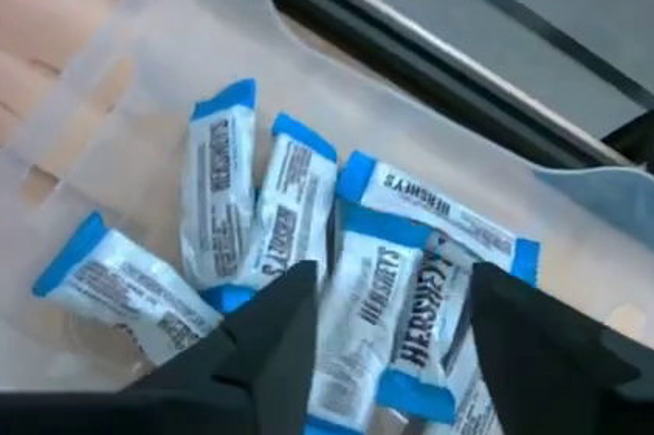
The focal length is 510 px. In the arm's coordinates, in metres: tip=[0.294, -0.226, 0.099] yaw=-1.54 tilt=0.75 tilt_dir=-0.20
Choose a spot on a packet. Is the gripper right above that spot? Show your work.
Packet: pixel (366, 293)
Spot straight below the gripper: (341, 333)
Error right in the picture ≈ 0.009 m
Error up in the picture ≈ 0.015 m
Picture right, in the arm's axes = (cos(yaw), sin(yaw)) = (cos(-1.54), sin(-1.54)) = (0.031, -1.000)
Picture up, in the arm's axes = (-sin(yaw), cos(yaw)) = (1.000, 0.031)
Move = error right · picture right + error up · picture up = 0.009 · (0.031, -1.000) + 0.015 · (1.000, 0.031) = (0.015, -0.009) m
Target = tip + move = (0.294, -0.226) + (0.015, -0.009) = (0.309, -0.235) m
Distance to move = √(0.015² + (-0.009)²) = 0.017 m
Lined up (within 0.02 m)? 0.017 < 0.02, so yes
